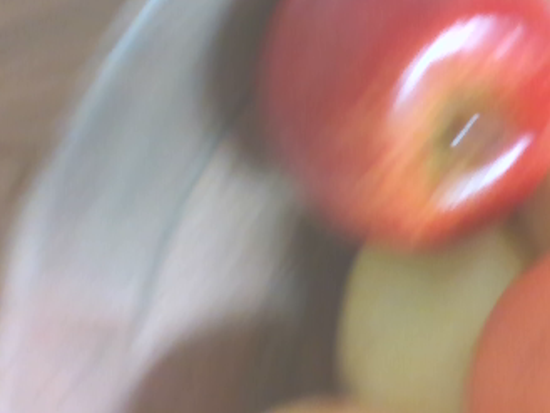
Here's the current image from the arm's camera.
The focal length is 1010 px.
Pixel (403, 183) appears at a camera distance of 22.7 centimetres.
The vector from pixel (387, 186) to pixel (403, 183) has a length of 0.4 centimetres.
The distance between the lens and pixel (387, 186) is 22.6 centimetres.
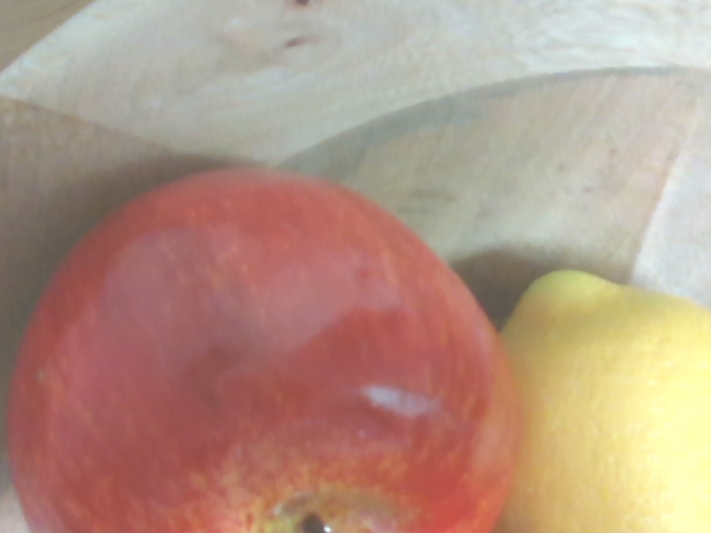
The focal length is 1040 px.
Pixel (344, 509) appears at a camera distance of 14.4 centimetres.
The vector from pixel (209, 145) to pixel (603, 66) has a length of 6.8 centimetres.
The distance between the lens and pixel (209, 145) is 17.2 centimetres.
